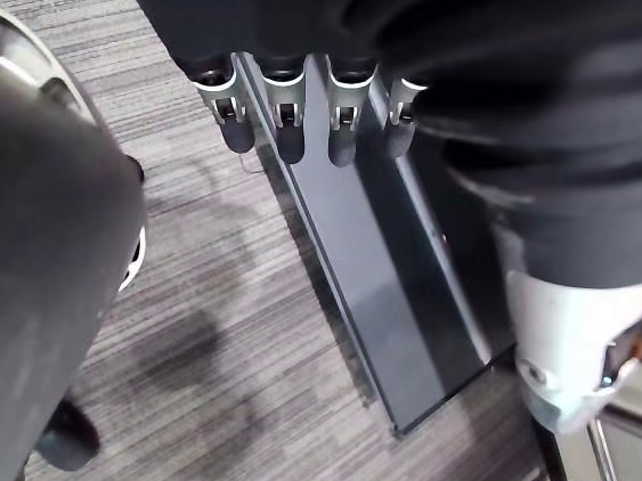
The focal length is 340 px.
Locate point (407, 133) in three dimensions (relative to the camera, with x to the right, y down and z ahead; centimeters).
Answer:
(3.7, -4.5, 14.8)

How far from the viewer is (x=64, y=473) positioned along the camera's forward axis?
52.0 centimetres

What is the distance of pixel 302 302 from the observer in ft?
2.118

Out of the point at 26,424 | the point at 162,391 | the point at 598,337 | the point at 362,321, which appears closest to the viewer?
the point at 598,337

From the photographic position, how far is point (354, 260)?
522 mm

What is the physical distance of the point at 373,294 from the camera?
53.2cm

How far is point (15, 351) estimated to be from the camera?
0.114m

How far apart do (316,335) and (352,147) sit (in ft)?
1.761

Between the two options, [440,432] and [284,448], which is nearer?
[284,448]

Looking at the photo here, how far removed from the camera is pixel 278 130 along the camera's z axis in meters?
0.157

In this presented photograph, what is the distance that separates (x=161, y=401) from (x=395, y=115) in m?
0.601

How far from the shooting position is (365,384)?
68.7 centimetres

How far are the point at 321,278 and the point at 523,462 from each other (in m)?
0.691

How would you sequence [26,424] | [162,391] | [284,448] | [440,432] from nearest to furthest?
[26,424] < [162,391] < [284,448] < [440,432]

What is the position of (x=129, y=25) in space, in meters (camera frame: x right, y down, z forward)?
(-0.297, -0.334, 0.550)

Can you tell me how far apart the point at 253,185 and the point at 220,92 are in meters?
0.505

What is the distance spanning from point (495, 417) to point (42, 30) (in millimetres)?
1116

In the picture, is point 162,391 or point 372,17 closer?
point 372,17

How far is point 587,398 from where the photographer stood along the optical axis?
0.337 feet

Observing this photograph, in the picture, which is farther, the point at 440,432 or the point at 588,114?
the point at 440,432

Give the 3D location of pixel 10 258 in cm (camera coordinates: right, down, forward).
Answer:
(-10.0, 0.6, 11.4)

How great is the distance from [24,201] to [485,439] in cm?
93.9

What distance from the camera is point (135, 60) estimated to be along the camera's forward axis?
0.553 m
